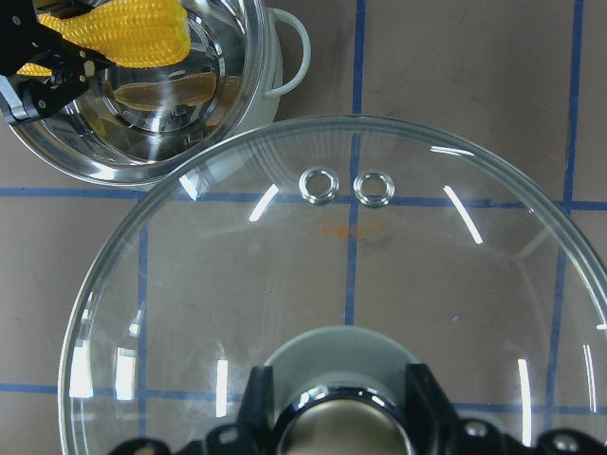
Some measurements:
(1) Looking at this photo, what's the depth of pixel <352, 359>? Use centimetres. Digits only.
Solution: 14.9
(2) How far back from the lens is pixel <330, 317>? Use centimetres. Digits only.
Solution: 48.8
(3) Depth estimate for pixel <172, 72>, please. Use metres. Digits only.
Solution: 0.445
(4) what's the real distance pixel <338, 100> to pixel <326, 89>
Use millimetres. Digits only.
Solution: 18
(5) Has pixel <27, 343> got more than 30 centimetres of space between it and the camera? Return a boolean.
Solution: True
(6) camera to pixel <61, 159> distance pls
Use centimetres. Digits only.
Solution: 37.3
